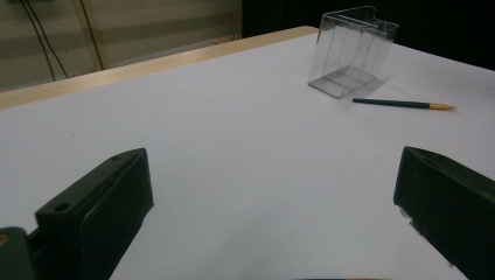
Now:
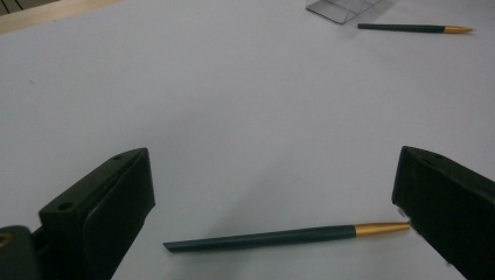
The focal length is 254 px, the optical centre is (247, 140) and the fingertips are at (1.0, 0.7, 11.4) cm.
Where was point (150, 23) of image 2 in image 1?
[174, 90]
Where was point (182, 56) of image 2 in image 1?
[199, 117]
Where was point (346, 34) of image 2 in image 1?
[342, 106]
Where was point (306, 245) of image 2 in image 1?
out of view
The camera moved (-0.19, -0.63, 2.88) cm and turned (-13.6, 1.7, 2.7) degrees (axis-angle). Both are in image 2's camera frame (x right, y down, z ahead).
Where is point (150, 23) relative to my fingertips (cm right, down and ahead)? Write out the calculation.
In image 1: (174, 90)
Lens distortion: small
With the camera's turn undone = (174, 90) rotated by (13.6, -1.7, -2.7) degrees = (156, 26)
Disparity in x = 156 - 150 = 6 px, too small to triangulate
Depth ≈ 29.0 cm
Right of the camera = (x - centre x) * depth / focal length = (150 - 247) * 29.0 / 254 = -11.1 cm
Down from the camera = (y - centre y) * depth / focal length = (23 - 140) * 29.0 / 254 = -13.4 cm
Offset = (right, down, depth) - fingertips = (-11.1, -13.4, 29.0) - (1.0, 0.7, 11.4) = (-12.1, -14.1, 17.6) cm
Between the fingers? no
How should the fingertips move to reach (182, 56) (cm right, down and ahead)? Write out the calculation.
In image 1: (199, 117)
Lens distortion: small
With the camera's turn undone = (199, 117) rotated by (13.6, -1.7, -2.7) degrees = (186, 56)
Disparity in x = 186 - 182 = 4 px, too small to triangulate
Depth ≈ 25.6 cm
Right of the camera = (x - centre x) * depth / focal length = (182 - 247) * 25.6 / 254 = -6.6 cm
Down from the camera = (y - centre y) * depth / focal length = (56 - 140) * 25.6 / 254 = -8.5 cm
Offset = (right, down, depth) - fingertips = (-6.6, -8.5, 25.6) - (1.0, 0.7, 11.4) = (-7.6, -9.2, 14.2) cm
Between the fingers? no
